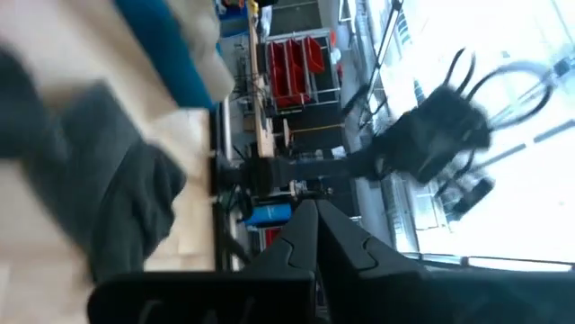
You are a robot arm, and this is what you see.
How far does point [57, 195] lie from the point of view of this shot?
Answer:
Roughly 24.8 cm.
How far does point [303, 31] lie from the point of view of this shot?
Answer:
Roughly 559.9 cm.
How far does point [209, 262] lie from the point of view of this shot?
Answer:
Roughly 61.7 cm.
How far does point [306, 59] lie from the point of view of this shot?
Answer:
Roughly 560.5 cm.
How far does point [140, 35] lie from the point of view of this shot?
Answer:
Roughly 42.4 cm.
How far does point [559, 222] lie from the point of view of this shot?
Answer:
Roughly 243.6 cm.
